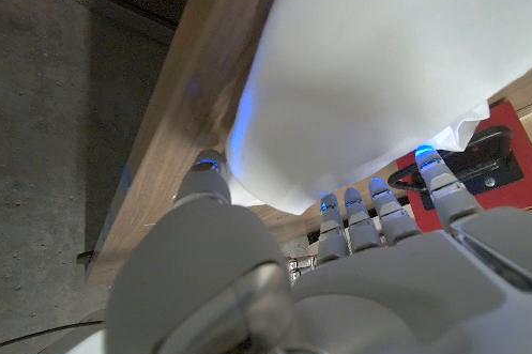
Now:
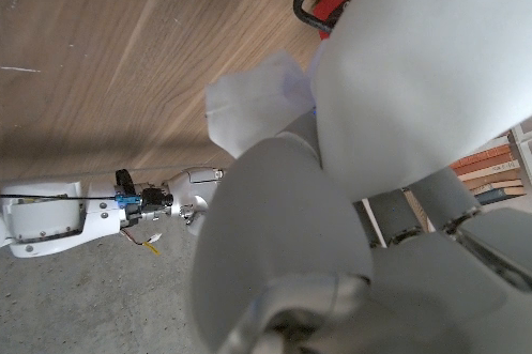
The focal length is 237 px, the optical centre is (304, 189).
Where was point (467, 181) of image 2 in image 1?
out of view
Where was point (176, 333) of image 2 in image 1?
out of view
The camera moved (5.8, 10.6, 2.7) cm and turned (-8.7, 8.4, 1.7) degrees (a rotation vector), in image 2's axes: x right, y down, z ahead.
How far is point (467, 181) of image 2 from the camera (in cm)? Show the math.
Same point in image 1: out of view, so can't triangulate
Depth by eye ≈ 55.7 cm
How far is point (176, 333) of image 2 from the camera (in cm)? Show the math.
Same point in image 1: out of view, so can't triangulate
Depth by eye ≈ 73.5 cm
